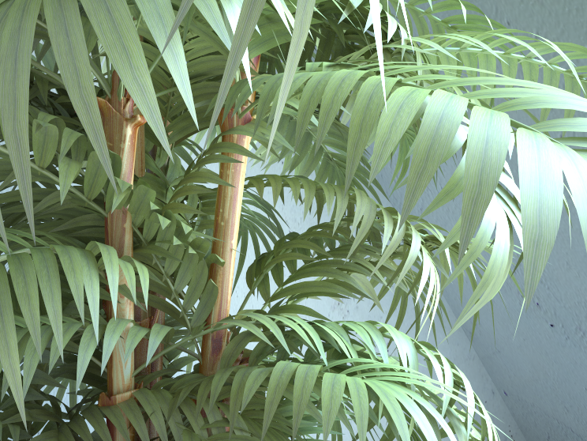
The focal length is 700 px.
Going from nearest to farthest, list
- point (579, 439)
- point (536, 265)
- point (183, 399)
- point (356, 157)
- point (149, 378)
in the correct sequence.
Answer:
point (536, 265), point (356, 157), point (183, 399), point (149, 378), point (579, 439)

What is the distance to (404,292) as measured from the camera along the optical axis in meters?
0.95

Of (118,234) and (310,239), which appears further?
(310,239)

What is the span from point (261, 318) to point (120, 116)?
0.21 m

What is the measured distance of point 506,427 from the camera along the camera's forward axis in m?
2.38

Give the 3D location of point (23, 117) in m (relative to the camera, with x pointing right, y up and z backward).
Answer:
(-0.09, 0.04, -0.23)

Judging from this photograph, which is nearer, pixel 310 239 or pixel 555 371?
pixel 310 239

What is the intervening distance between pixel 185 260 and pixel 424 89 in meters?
0.32

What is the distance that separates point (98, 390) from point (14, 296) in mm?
224

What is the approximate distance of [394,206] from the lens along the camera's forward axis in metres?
2.11

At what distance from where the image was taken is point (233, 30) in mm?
349

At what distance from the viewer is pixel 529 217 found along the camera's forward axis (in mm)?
266

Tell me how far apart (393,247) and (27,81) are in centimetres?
49

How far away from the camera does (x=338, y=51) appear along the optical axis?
2.55 ft

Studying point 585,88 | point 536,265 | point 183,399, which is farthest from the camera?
point 585,88

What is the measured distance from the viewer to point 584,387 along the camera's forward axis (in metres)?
1.95

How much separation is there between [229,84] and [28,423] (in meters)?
0.56

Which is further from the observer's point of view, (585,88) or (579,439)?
(579,439)

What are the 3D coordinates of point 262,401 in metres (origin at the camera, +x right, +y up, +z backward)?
(-0.03, -0.16, -0.64)

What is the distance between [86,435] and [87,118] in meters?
0.44

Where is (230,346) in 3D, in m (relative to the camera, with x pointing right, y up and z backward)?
(-0.06, -0.12, -0.66)

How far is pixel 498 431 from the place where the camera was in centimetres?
236

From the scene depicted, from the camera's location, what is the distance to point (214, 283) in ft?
1.98
